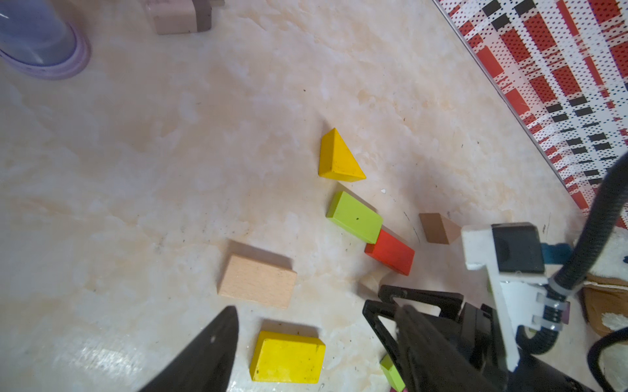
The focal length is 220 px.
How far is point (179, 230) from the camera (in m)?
0.171
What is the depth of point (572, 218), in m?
0.534
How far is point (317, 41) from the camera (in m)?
0.246
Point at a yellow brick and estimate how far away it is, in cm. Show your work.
Position in the image: (288, 357)
Edges: (253, 355), (322, 364)
Apparent span = √((322 − 253)² + (364 − 355)²) = 70 px
Real span ≈ 6.2 cm
Depth = focal length × real span / apparent span = 220 × 6.2 / 70 = 19.5 cm
